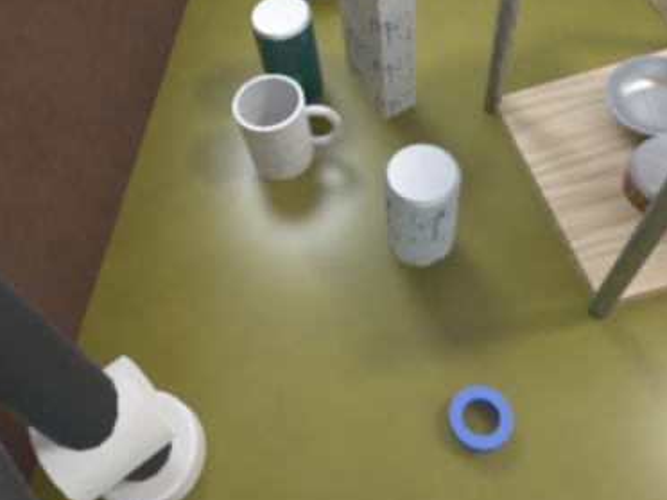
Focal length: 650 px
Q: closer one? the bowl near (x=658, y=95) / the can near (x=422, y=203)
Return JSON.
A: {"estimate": "can"}
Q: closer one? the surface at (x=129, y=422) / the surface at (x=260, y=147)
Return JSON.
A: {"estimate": "surface at (x=129, y=422)"}
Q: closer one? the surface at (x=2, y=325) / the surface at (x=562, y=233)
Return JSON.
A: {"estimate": "surface at (x=2, y=325)"}
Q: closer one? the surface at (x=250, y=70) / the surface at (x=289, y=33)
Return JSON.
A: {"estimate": "surface at (x=289, y=33)"}
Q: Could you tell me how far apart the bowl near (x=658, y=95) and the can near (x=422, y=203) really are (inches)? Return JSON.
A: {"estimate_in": 13.0}
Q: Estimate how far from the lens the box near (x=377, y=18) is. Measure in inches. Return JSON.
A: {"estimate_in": 24.1}
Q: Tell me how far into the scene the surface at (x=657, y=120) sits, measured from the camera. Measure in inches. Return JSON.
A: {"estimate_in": 26.7}
